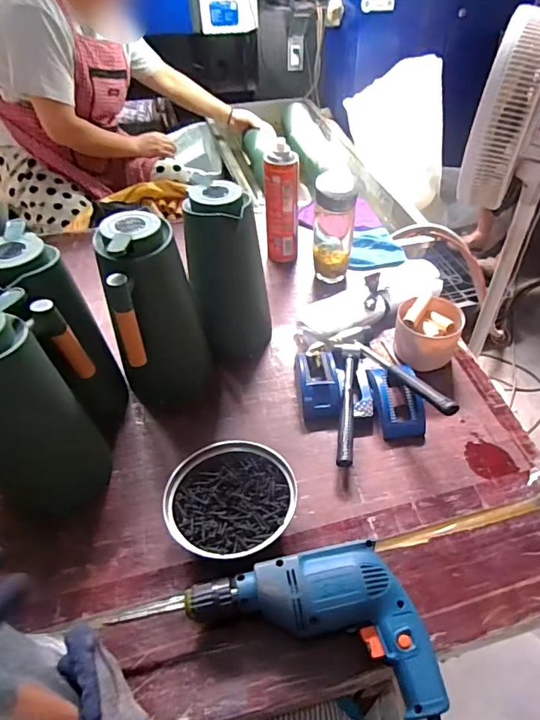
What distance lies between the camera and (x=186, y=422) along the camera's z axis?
73.1cm

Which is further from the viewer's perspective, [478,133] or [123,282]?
[478,133]

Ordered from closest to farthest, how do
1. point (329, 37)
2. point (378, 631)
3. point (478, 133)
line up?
point (378, 631) → point (478, 133) → point (329, 37)

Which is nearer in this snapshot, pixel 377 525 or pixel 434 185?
pixel 377 525

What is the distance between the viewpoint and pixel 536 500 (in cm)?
59.8

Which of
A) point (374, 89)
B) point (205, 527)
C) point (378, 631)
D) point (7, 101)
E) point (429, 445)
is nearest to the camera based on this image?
point (378, 631)

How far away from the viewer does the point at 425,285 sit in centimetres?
89.7

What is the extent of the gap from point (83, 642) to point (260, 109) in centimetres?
245.3

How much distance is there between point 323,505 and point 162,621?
0.752ft

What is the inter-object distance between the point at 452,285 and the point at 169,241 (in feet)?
5.166

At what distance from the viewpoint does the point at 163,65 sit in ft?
5.565

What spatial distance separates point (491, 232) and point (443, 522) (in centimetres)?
180.0

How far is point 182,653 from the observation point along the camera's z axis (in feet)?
1.633

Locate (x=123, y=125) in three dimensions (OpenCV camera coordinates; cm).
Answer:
(-68.2, -111.1, 246.0)

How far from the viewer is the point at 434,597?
20.26 inches

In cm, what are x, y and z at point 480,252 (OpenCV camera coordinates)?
(95.2, -47.8, 209.9)

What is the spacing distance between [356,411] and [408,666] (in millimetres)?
338

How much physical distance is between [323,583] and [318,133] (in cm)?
192.7

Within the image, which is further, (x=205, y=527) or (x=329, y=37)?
(x=329, y=37)

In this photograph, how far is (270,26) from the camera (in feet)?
7.097

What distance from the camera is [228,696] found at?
0.464 meters

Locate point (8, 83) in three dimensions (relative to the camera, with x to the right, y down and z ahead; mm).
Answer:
(-670, -713, 1378)

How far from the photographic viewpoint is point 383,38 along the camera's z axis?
6.498ft
